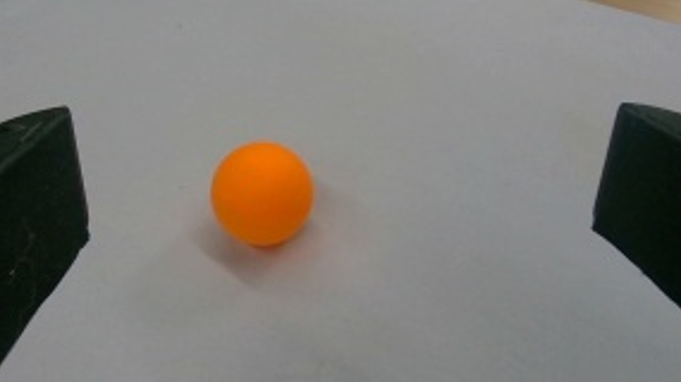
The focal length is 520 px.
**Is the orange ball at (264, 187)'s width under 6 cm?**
Yes

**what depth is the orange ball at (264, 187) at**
Estimated at 0.191 m.

